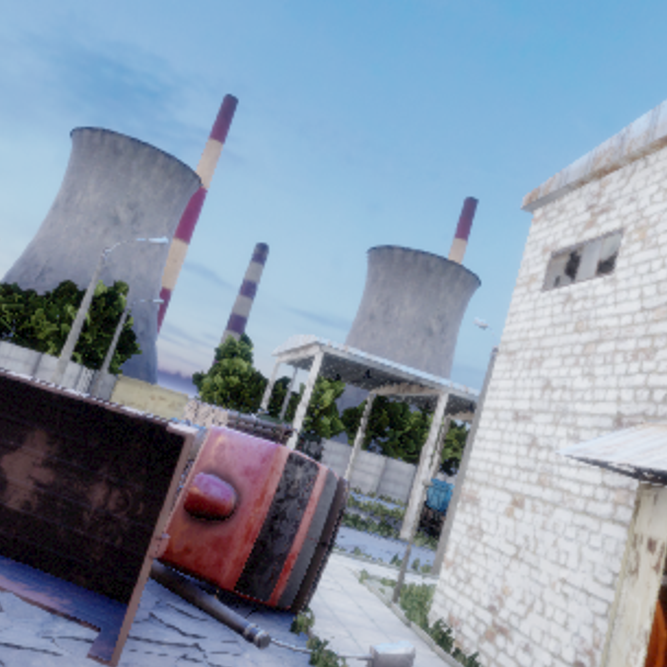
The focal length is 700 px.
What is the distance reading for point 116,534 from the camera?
1221 cm

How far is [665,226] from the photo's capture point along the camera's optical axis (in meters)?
12.7

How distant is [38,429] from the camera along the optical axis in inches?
514

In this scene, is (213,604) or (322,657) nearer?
(322,657)

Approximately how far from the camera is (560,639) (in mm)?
11925

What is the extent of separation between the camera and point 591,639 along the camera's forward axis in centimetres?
1119

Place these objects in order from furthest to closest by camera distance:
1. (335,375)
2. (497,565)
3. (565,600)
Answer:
1. (335,375)
2. (497,565)
3. (565,600)

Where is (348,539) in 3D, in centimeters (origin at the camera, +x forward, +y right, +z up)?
(2943, 74, -855)

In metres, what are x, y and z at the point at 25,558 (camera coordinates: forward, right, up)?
(12.55, -5.25, -3.87)

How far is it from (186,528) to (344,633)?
392 centimetres

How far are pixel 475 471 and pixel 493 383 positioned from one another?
2.24 meters

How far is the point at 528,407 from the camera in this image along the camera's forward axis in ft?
50.8

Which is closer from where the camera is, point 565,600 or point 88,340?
point 565,600

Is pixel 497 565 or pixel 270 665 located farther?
pixel 497 565

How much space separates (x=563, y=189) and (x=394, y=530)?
25.0 metres

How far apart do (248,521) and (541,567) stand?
18.4ft

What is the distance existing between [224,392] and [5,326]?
2120cm

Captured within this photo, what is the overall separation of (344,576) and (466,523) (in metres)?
5.70

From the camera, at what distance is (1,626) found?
9749mm

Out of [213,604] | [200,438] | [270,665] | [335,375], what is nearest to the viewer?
[270,665]

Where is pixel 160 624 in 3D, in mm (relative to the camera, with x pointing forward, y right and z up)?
(11790, -2773, -4742)

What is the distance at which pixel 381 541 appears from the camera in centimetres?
3200

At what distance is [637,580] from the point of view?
969 centimetres
